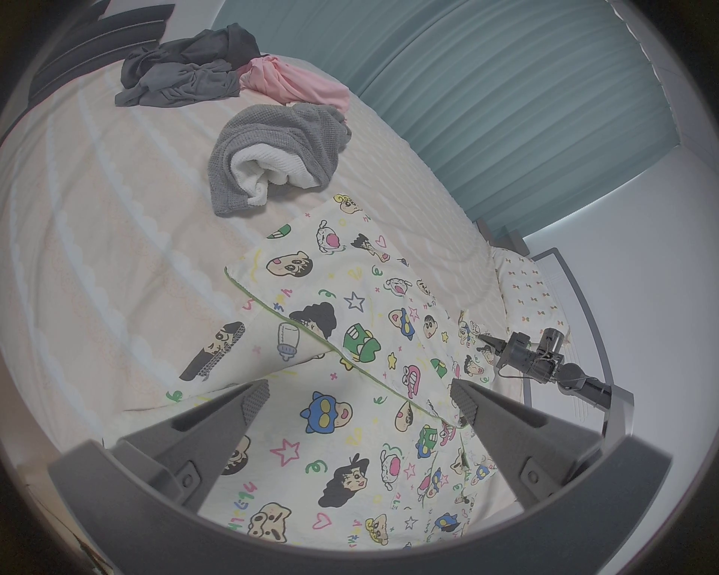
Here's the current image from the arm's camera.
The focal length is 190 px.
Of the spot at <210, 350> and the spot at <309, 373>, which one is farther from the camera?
the spot at <309, 373>
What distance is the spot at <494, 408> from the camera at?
5.4 centimeters
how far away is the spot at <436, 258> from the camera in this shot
46.7 centimeters
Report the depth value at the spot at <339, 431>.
16.8 centimeters
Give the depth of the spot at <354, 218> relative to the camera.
30.0 centimeters
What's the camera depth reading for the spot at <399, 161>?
65.8 centimeters
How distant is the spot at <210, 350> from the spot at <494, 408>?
18.6 centimeters
